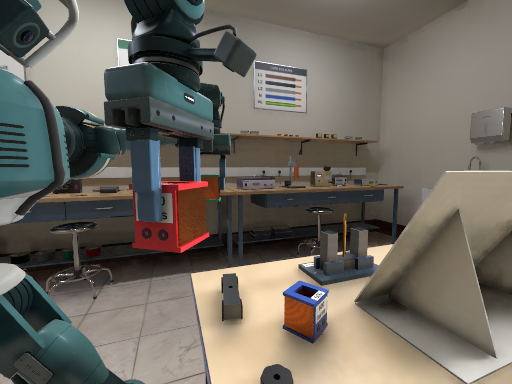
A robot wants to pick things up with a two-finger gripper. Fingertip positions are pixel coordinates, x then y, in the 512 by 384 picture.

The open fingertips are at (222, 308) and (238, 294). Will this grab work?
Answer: No

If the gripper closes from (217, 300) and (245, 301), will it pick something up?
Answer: Yes

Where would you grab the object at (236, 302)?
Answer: [[218, 300], [243, 297]]

